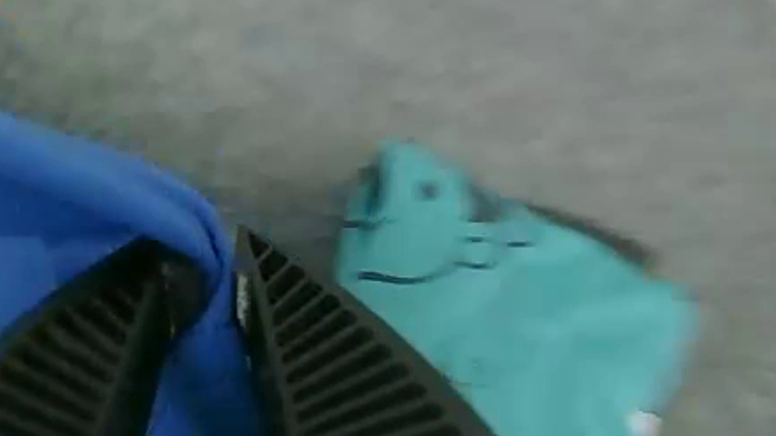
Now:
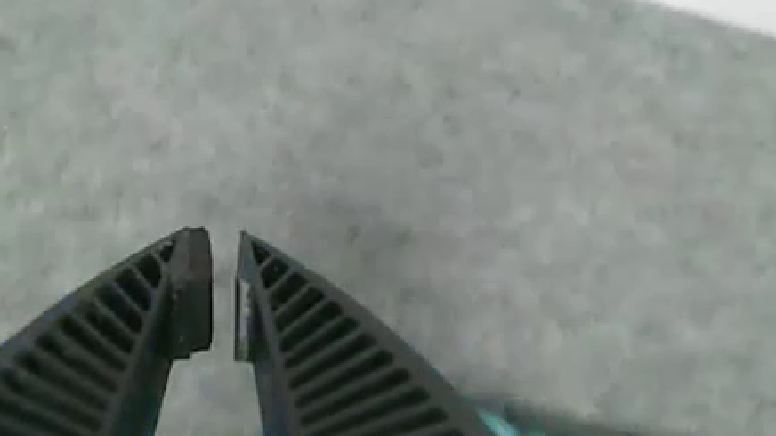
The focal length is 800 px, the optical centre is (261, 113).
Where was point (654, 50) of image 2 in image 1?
out of view
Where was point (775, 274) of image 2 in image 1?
[672, 125]
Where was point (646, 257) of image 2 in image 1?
[572, 104]
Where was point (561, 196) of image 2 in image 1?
[511, 59]
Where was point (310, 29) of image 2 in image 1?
out of view
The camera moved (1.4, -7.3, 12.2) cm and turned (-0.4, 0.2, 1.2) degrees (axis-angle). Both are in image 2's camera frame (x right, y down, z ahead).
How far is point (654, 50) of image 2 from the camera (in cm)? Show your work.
Match in image 1: out of view, so can't triangulate
Estimated depth ≈ 39.9 cm
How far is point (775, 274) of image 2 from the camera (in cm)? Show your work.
Match in image 1: (672, 125)
Lens distortion: small
With the camera's turn undone = (672, 125) rotated by (0.4, -0.2, -1.2) degrees = (669, 111)
Disparity in y = 111 − 274 = -163 px
Pixels from centre = 111 − 113 = -2 px
Depth = (focal length × move down − pixels from centre × move ahead) ÷ disparity = (800 × (-7.3) − (-2) × 12.2) ÷ (-163) = (-5840 − (-24.4)) ÷ (-163) = -5815.6 ÷ (-163) = 35.7 cm
